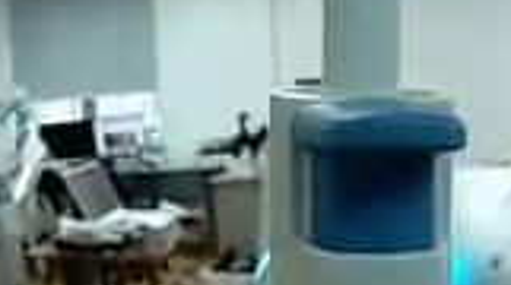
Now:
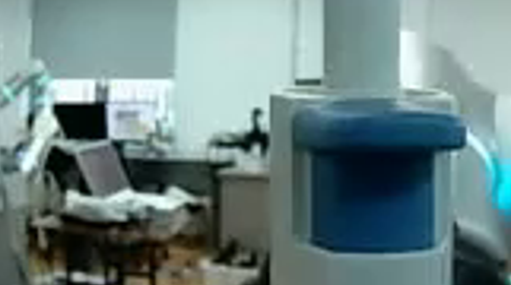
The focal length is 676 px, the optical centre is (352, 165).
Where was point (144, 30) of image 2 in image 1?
[123, 44]
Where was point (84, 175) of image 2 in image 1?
[75, 198]
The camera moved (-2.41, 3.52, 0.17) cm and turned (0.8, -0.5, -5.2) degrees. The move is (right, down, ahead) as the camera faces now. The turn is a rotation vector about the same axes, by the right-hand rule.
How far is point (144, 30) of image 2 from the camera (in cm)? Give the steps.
In image 1: (123, 44)
Lens distortion: too large to triangulate
Estimated depth ≈ 571.7 cm
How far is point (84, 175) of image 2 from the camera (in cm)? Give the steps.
In image 1: (75, 198)
Lens distortion: too large to triangulate
Estimated depth ≈ 237.6 cm
